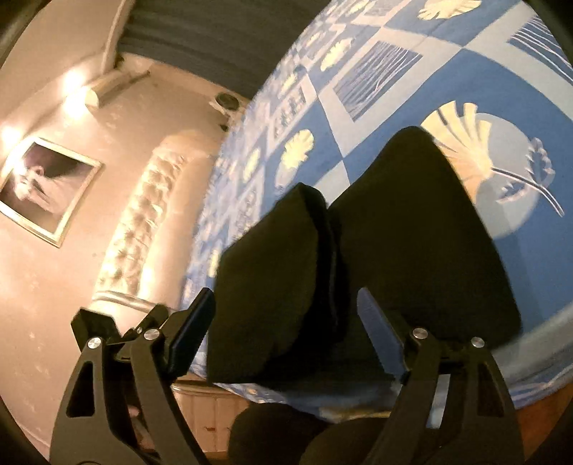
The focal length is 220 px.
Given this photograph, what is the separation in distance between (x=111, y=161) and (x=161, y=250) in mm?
1182

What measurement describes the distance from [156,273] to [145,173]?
2.837ft

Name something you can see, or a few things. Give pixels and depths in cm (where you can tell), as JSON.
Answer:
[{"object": "blue bedspread", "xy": [519, 107]}, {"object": "pants", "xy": [411, 232], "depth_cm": 13.7}, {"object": "tufted headboard", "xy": [143, 214], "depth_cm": 124.0}]

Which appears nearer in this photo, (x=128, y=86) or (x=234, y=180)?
(x=234, y=180)

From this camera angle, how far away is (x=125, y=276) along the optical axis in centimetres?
97.9

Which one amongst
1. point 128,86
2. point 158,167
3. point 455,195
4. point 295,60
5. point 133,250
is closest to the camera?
point 455,195

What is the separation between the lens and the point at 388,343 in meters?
0.072

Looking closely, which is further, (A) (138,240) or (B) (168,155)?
(B) (168,155)

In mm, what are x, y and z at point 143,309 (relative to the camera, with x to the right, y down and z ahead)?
(-743, 410, 910)

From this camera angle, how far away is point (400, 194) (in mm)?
152

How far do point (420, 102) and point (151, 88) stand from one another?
3303 millimetres

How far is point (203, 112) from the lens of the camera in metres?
2.285

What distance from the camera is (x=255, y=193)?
1.784 feet

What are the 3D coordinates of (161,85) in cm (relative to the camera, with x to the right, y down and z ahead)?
(-177.5, -204.2, 222.1)

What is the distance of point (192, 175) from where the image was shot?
4.961 feet

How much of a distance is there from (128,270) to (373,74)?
1369 millimetres

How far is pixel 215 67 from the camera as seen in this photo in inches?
87.14

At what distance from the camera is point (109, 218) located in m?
1.277
